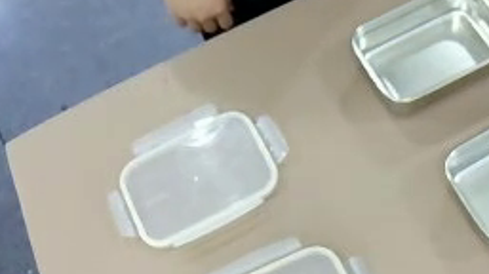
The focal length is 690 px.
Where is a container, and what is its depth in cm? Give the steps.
Pixel: (448, 35)
Opposite edges: (413, 2), (453, 82)
Apparent size = √((453 - 413)² + (82 - 2)²) = 89 px
Physical size ≈ 11.7 cm
Distance from the camera = focal length · physical size / apparent size = 690 · 11.7 / 89 = 90.7 cm
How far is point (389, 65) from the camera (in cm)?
89.2
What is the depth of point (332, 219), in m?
0.813
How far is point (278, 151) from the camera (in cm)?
85.7
